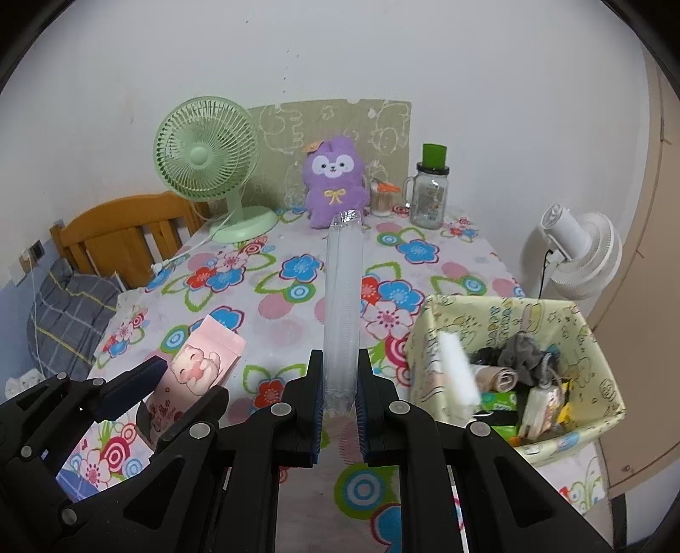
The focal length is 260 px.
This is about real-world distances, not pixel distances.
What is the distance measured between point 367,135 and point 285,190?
25.7 centimetres

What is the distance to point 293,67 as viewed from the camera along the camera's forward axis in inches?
17.39

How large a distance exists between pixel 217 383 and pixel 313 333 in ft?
0.695

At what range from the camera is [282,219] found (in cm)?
61.7

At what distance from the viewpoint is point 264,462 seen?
2.17 inches

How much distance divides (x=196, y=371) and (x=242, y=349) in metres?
0.031

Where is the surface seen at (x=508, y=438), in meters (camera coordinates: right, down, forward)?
(0.158, 0.135, 0.175)

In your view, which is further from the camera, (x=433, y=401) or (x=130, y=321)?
(x=130, y=321)

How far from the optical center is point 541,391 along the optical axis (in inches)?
6.73

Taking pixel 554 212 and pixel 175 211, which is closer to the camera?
pixel 554 212

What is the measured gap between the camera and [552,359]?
192 millimetres

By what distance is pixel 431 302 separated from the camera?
0.225m

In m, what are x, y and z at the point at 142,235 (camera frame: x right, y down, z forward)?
(-0.679, -0.196, 0.711)

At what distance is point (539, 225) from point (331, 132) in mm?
707

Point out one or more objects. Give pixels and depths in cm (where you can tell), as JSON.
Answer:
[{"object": "purple plush toy", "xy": [334, 183], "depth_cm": 52.2}, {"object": "green desk fan", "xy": [208, 158], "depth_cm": 38.3}, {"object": "wooden chair", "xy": [123, 229], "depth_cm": 66.8}, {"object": "white fan", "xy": [582, 251]}, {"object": "yellow fabric basket", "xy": [442, 323]}, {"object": "floral tablecloth", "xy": [272, 305], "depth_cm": 37.8}]

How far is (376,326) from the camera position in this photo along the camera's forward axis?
13.25 inches

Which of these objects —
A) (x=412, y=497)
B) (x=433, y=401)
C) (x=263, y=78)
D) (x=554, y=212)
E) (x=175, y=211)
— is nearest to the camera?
(x=412, y=497)

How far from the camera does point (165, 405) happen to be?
0.116 m
